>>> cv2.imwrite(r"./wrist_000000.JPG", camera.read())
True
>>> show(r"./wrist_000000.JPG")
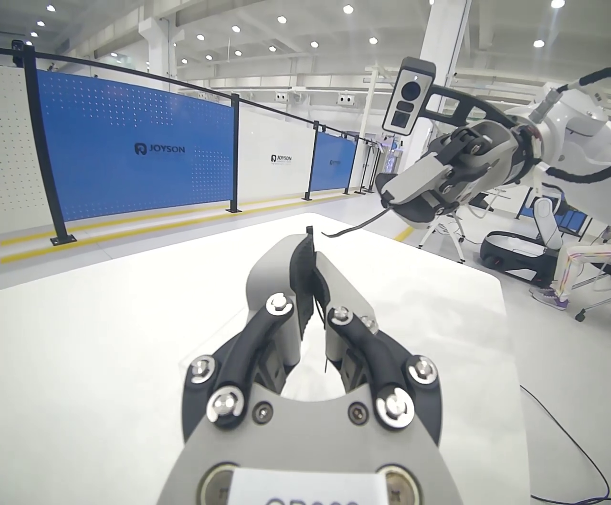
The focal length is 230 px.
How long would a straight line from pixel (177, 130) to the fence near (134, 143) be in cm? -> 37 cm
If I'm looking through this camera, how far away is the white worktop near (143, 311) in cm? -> 28 cm
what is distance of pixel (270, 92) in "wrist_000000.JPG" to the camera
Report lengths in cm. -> 510 cm
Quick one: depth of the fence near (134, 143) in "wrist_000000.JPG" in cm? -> 172 cm
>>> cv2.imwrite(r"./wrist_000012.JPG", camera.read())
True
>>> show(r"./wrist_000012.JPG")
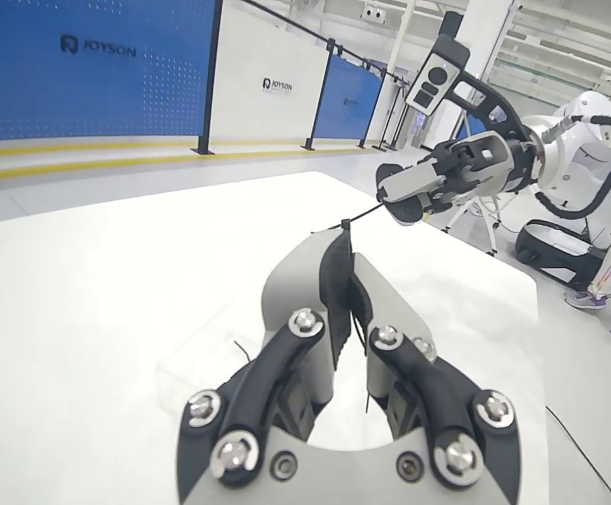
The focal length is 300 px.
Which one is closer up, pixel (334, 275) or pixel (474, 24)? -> Pixel (334, 275)
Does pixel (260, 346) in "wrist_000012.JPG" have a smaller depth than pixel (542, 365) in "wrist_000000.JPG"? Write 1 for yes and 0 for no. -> 1
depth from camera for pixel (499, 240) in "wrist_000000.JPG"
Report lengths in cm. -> 221 cm
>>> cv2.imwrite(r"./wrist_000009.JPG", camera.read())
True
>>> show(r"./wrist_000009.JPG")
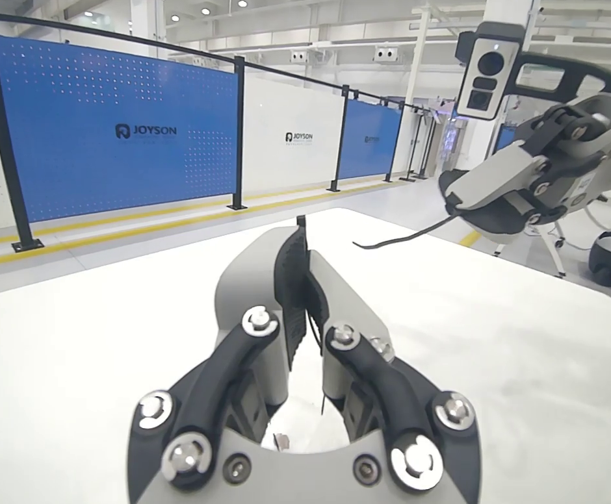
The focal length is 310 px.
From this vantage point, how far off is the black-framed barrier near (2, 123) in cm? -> 142 cm
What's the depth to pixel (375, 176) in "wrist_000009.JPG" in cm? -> 453 cm
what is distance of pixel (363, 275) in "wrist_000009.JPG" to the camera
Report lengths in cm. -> 47 cm
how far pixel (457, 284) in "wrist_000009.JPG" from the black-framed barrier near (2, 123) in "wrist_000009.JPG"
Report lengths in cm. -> 210 cm
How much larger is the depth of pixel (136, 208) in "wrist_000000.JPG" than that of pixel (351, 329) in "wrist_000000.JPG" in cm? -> 183 cm
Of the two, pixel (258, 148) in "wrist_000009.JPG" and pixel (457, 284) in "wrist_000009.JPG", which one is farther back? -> Pixel (258, 148) in "wrist_000009.JPG"
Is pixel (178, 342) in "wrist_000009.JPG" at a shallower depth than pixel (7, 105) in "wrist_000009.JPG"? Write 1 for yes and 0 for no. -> 1
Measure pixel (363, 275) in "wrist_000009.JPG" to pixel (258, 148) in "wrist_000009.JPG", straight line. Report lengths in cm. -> 259 cm
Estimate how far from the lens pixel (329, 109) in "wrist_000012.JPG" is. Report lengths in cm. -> 363 cm
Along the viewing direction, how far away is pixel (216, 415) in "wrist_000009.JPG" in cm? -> 7 cm
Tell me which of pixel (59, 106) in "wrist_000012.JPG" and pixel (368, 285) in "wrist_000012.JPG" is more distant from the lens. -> Pixel (59, 106) in "wrist_000012.JPG"
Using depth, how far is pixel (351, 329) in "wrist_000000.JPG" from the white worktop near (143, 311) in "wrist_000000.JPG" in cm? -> 31 cm
